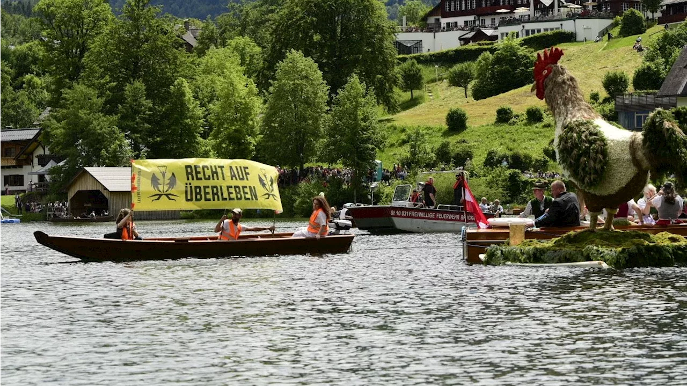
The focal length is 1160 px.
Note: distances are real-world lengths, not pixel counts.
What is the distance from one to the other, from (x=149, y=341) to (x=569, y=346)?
7.53 metres

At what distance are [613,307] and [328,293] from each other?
291 inches

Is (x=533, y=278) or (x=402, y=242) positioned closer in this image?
(x=533, y=278)

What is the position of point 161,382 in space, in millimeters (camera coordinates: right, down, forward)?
(-2706, 2822, 17281)

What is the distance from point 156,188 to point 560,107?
14.9m

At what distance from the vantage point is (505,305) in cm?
2491

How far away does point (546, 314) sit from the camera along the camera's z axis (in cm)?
2325

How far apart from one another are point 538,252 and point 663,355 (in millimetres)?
13769

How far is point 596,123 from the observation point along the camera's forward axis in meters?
32.2

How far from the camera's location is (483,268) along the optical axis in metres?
32.9

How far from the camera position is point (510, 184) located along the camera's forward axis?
257 feet

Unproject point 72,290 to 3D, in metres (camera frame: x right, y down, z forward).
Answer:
(-7.05, 2.53, 30.22)

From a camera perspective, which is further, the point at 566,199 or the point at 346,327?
the point at 566,199

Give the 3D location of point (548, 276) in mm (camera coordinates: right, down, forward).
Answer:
(5359, 2177, 30359)

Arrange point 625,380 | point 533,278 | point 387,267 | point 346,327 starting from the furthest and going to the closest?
point 387,267
point 533,278
point 346,327
point 625,380

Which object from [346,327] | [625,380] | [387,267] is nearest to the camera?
[625,380]

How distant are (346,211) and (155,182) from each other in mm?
19384

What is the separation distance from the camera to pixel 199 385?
17.0 m

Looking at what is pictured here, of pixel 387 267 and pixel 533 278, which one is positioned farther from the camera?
pixel 387 267

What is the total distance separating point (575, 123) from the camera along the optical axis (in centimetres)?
3238

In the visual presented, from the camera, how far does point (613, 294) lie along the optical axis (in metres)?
26.0

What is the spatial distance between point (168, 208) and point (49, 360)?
2103 centimetres

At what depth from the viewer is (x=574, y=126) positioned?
32.3 meters
